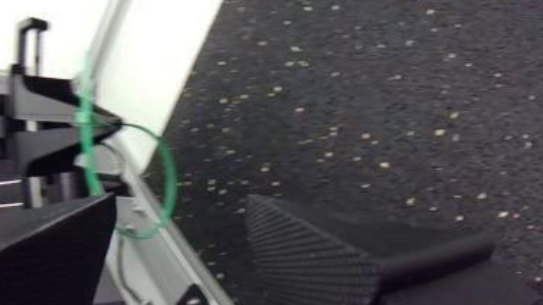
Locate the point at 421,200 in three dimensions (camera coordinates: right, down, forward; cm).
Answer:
(13.2, 4.4, 26.3)

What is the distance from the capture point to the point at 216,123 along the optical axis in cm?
42.2

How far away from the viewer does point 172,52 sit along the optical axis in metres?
0.52

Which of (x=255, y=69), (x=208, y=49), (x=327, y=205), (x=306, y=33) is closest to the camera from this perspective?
(x=327, y=205)

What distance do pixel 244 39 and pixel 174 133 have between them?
0.575 ft

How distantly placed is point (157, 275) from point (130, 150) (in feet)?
0.84

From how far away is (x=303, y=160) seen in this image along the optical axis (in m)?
0.34

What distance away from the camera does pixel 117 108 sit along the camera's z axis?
2.064ft

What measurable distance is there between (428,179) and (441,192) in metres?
0.02

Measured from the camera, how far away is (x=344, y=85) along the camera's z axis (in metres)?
0.32

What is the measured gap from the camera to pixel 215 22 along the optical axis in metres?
0.44

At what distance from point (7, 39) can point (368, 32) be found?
72.8cm

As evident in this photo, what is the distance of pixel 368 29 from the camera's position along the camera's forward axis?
0.30m

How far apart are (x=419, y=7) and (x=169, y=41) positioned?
42.3 centimetres

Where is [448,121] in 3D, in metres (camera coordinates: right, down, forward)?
(0.156, -0.021, 0.253)

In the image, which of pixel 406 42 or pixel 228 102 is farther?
pixel 228 102

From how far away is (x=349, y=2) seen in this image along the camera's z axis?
0.32 metres

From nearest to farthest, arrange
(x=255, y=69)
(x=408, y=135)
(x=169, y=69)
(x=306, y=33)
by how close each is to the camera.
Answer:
(x=408, y=135)
(x=306, y=33)
(x=255, y=69)
(x=169, y=69)

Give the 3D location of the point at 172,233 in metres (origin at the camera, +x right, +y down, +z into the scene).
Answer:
(-0.135, 0.117, 0.438)

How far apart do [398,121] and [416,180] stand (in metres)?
0.06

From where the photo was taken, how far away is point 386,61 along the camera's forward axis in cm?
29.2

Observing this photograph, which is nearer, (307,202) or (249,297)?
(307,202)
